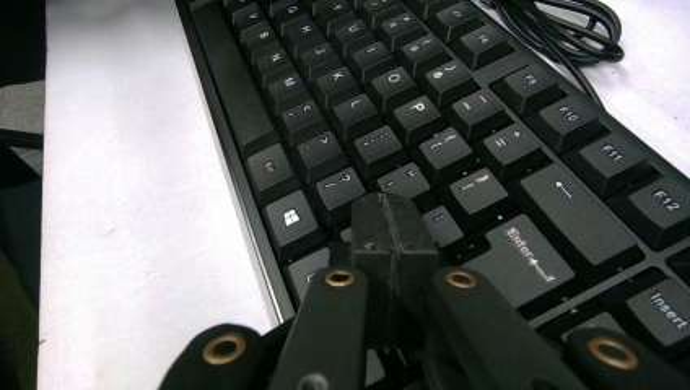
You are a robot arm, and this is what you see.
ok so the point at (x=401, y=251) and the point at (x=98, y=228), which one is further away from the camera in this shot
My answer is the point at (x=98, y=228).
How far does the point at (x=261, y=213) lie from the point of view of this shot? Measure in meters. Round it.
It's 0.13 m away.
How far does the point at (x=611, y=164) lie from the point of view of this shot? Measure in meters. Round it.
Close to 0.11 m.
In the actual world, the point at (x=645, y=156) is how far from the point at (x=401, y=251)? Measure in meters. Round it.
Best guess: 0.09 m.
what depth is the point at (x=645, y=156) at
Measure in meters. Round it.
0.11 m or so.
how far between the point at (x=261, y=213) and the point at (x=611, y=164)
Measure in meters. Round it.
About 0.11 m, straight-line.
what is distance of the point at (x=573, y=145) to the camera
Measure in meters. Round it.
0.12 m.
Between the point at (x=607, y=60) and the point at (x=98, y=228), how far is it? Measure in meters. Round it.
0.23 m or so.
